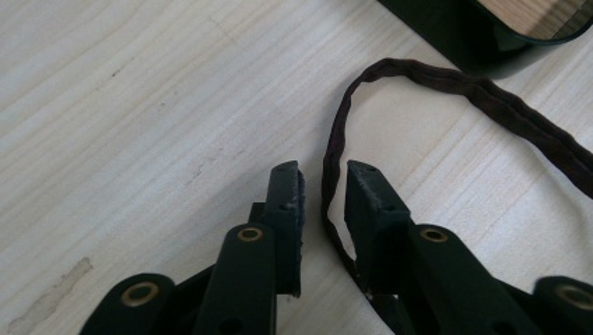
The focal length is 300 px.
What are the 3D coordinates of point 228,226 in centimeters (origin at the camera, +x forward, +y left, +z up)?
(12.1, 2.7, -2.3)

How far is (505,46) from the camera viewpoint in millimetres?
106

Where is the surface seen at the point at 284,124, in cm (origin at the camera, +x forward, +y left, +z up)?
(12.7, 0.5, 1.8)

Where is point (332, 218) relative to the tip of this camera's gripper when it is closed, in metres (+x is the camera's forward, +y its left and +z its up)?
(0.007, -0.004, -0.013)

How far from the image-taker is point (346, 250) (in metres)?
0.118

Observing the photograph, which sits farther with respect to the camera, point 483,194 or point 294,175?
point 483,194

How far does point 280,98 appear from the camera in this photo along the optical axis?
12.9cm

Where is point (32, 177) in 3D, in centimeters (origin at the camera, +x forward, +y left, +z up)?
(12.5, 10.9, -0.4)

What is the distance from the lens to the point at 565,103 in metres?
0.127

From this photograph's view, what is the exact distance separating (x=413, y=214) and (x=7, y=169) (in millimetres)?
168

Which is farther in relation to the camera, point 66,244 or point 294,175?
point 66,244

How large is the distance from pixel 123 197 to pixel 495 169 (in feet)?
0.498

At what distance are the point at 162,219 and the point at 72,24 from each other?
99mm

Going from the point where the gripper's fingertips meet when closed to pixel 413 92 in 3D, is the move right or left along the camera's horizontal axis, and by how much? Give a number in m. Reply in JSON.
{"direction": "right", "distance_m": 0.040}

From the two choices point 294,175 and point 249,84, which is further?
point 249,84

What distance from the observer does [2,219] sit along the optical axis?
0.122m

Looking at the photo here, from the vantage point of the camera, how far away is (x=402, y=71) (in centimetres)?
12.6

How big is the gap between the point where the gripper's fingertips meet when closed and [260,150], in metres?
0.031

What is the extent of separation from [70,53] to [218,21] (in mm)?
67

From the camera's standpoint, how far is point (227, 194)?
4.82 inches

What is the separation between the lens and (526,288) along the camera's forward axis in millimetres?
116

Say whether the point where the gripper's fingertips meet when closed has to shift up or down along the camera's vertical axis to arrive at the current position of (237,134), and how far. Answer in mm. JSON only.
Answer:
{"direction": "up", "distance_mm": 21}

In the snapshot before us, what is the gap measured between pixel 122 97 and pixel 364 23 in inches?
4.34

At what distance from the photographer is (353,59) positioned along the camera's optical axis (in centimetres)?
13.1

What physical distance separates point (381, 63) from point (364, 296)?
3.62 inches
